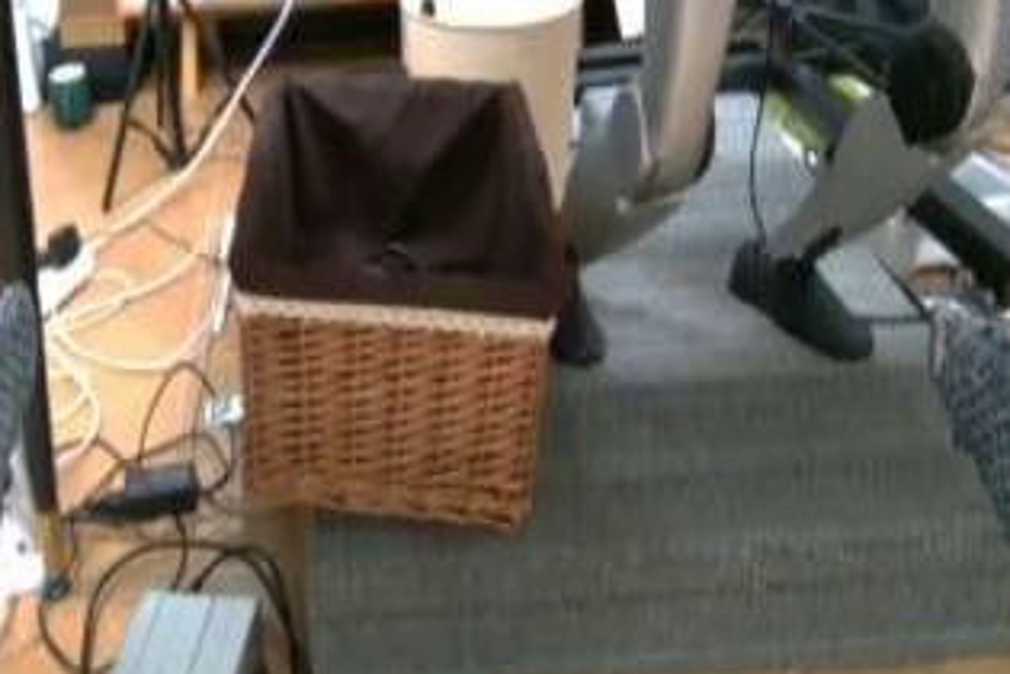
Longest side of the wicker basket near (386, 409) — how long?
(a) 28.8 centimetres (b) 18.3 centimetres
a
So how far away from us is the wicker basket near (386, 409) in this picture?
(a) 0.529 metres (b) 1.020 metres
b
